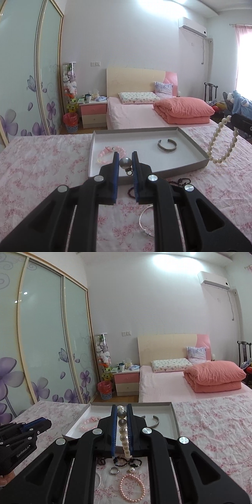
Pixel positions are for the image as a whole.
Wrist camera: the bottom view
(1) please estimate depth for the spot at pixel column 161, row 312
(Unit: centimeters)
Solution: 194.0 centimeters
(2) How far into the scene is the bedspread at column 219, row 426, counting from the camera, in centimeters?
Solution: 26.5 centimeters
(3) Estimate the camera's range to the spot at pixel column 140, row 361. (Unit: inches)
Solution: 86.6 inches
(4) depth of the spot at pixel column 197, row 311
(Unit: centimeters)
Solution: 178.9 centimeters
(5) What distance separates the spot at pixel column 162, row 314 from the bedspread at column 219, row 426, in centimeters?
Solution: 218.2 centimeters
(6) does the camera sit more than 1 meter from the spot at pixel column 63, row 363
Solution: yes
